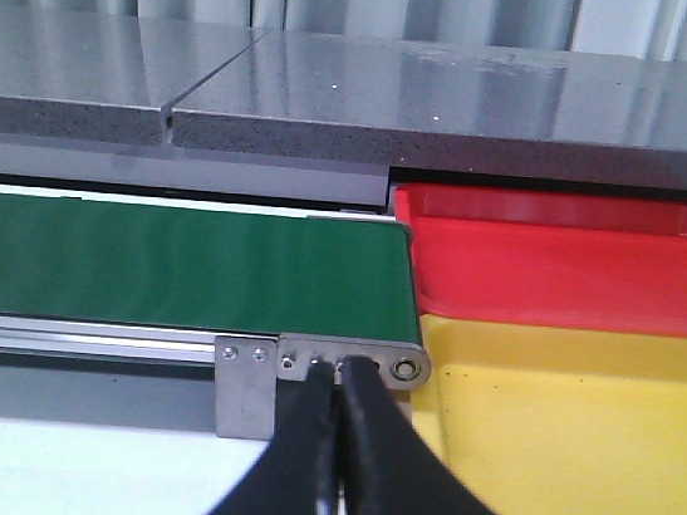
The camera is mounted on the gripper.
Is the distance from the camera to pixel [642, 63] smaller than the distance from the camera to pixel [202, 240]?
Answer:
nope
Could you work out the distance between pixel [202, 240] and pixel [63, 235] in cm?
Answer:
approximately 8.9 centimeters
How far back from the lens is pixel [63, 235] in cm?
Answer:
approximately 40.6 centimeters
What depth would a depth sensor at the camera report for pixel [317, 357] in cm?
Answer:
approximately 32.4 centimeters
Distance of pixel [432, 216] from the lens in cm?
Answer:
approximately 63.4 centimeters
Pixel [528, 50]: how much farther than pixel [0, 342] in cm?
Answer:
approximately 78.1 centimeters
